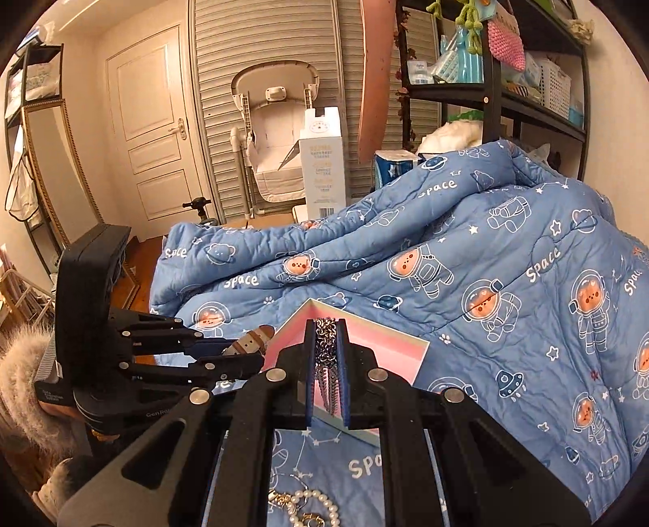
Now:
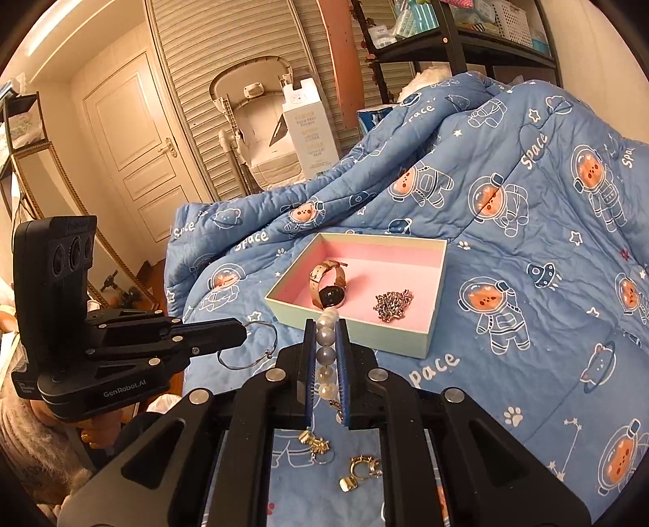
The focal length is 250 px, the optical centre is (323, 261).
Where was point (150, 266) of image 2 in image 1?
[138, 242]
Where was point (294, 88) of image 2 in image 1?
[317, 115]
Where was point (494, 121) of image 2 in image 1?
[514, 225]
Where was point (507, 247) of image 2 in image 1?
[485, 349]
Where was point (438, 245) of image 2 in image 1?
[420, 344]
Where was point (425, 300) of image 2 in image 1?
hidden
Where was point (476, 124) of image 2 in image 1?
[494, 224]
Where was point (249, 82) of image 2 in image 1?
[273, 84]
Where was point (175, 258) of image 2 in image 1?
[163, 278]
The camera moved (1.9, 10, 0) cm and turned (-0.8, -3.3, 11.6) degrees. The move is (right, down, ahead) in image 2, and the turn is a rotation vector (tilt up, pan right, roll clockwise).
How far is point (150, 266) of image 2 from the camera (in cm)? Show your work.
In image 1: (138, 242)
Lens distortion: too large to triangulate
Depth ≈ 215.8 cm
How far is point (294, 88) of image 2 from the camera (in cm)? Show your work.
In image 1: (317, 115)
Lens distortion: too large to triangulate
Depth ≈ 60.3 cm
